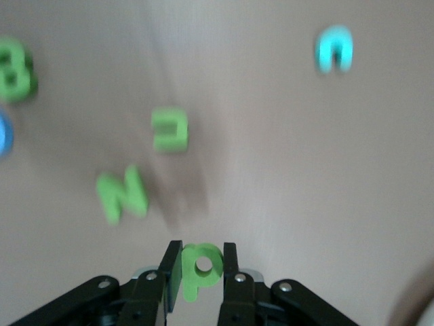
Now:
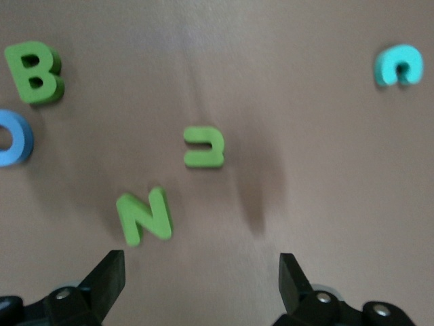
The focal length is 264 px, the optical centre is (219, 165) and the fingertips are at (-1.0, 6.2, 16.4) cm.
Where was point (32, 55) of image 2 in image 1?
[5, 55]
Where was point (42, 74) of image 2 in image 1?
[16, 72]
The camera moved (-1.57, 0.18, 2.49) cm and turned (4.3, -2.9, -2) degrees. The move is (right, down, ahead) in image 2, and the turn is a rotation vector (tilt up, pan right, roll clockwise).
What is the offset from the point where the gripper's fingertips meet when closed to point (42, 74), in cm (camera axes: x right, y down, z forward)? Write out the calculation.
Same point in image 1: (16, 72)
Lens distortion: small
With the camera's turn undone = (16, 72) rotated by (-4.3, 2.9, 2) degrees = (44, 90)
Parallax in y = 90 − 74 = 16 px
Pixels from centre = 90 − 165 = -75 px
Depth = (focal length × move down − pixels from centre × move ahead) / parallax = (264 × 0.18 − (-75) × 2.49) / 16 = (47.52 − (-186.75)) / 16 = 234.27 / 16 = 14.6 cm
Right of the camera = (x − centre x) × depth / focal length = (42 − 219) × 14.6 / 264 = -9.8 cm
Down from the camera = (y − centre y) × depth / focal length = (74 − 165) × 14.6 / 264 = -5.0 cm
Offset = (right, down, depth) − fingertips = (-9.8, -5.0, 14.6) − (-1.0, 6.2, 16.4) = (-8.8, -11.2, -1.8) cm
If I closed now, would that point be between the fingertips? no
